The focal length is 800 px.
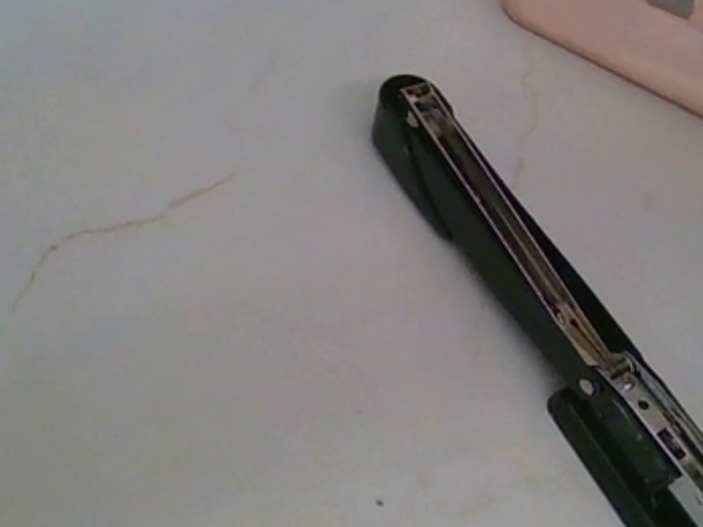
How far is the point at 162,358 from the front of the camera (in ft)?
0.882

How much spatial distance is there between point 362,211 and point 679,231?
5.56 inches

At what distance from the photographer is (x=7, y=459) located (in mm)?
244

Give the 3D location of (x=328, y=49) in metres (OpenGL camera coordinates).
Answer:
(-0.010, 0.094, -0.357)

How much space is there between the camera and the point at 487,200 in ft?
0.962

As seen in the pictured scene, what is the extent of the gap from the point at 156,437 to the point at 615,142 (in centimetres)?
23.8

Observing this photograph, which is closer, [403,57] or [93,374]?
[93,374]

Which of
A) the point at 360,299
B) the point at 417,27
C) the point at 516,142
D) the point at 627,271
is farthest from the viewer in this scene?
the point at 417,27

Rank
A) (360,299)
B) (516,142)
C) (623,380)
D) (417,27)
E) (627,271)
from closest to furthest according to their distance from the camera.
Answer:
(623,380) → (360,299) → (627,271) → (516,142) → (417,27)

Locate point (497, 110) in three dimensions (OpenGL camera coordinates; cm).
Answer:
(6.6, 6.9, -35.7)

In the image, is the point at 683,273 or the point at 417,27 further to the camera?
the point at 417,27

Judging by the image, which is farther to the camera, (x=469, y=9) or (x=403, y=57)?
(x=469, y=9)

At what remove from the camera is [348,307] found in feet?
0.954

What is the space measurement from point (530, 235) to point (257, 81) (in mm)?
134

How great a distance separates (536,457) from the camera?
0.272 m

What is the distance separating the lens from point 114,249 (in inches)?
11.32

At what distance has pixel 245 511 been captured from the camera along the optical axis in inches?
9.72

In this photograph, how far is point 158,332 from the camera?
27.4 cm

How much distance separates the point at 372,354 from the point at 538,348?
2.50 inches

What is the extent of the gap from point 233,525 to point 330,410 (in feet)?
0.161

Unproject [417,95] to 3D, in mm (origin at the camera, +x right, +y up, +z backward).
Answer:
(26, 65, -312)

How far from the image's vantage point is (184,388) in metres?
0.265

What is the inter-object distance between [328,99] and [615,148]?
0.432 feet
